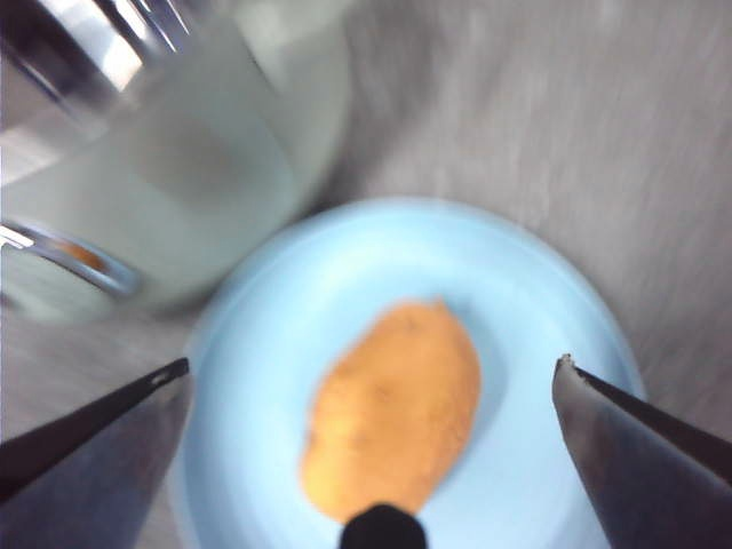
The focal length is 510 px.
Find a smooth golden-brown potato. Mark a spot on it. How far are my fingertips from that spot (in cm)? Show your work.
Where the fingertips would meet: at (374, 372), depth ≈ 13.4 cm
Smooth golden-brown potato: at (397, 400), depth ≈ 18.8 cm
Forward = object depth − fingertip depth = 18.8 − 13.4 = 5.4 cm
Right of the fingertips ≈ 0.8 cm
Down from the fingertips ≈ 2.1 cm
Total distance = √(forward² + right² + down²) = √(5.4² + 0.8² + 2.1²) = 5.8 cm
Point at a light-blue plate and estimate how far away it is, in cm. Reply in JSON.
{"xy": [313, 288], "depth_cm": 26.3}
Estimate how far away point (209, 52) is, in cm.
17.1
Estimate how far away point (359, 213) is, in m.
0.257
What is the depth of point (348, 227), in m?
0.259
